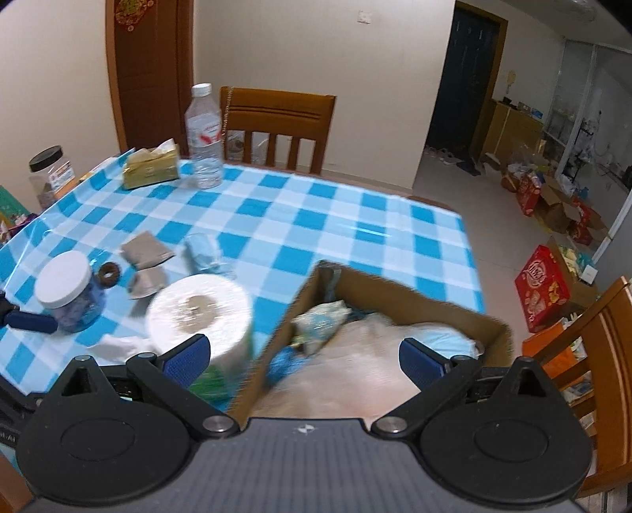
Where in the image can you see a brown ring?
(110, 274)

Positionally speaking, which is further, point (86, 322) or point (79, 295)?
point (86, 322)

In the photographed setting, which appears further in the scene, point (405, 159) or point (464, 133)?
point (464, 133)

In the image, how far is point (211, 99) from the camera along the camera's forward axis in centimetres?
45.5

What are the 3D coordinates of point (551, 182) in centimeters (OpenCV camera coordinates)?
(250.7, -90.7, 214.6)

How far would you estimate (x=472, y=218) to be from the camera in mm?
2014

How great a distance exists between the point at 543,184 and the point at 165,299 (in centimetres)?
317.3

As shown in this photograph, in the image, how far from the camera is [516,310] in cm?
138.0

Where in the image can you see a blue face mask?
(446, 339)

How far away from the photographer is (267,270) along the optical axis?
1.389 ft

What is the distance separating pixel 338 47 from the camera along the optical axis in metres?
1.475

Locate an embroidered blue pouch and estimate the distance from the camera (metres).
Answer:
(320, 316), 0.311 metres

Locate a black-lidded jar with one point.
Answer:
(49,174)

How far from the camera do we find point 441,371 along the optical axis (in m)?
0.095

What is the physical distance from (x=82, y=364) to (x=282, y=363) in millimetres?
221

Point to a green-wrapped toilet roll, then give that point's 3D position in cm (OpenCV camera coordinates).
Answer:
(200,308), at (-9.6, 3.4, 24.9)

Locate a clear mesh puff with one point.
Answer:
(356, 375)

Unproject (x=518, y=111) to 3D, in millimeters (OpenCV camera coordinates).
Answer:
(2395, -1808, 2326)

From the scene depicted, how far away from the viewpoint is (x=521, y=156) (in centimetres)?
255.7

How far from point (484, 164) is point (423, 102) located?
6.115ft

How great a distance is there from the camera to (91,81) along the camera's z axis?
0.931m

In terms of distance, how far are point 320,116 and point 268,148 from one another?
210 millimetres

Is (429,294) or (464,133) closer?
(429,294)
